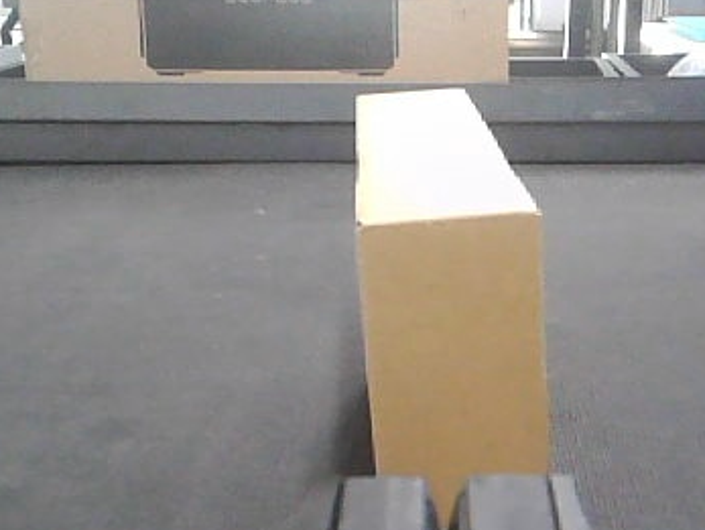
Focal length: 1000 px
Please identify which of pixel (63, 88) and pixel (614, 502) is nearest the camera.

pixel (614, 502)

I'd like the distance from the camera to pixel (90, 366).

56.3 cm

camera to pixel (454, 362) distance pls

29.6 cm

